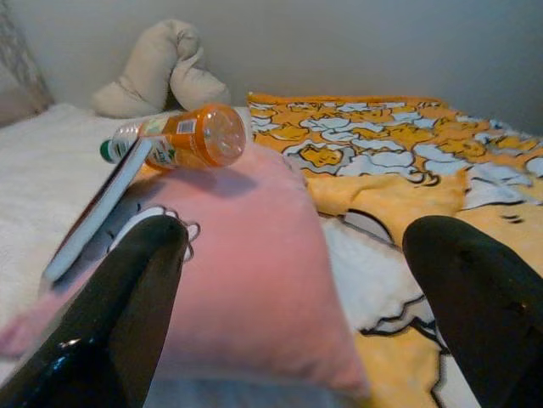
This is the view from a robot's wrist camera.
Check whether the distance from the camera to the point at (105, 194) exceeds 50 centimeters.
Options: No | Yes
No
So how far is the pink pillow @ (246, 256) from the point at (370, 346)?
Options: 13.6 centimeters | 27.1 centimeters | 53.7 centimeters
13.6 centimeters
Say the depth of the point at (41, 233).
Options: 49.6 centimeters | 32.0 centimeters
49.6 centimeters
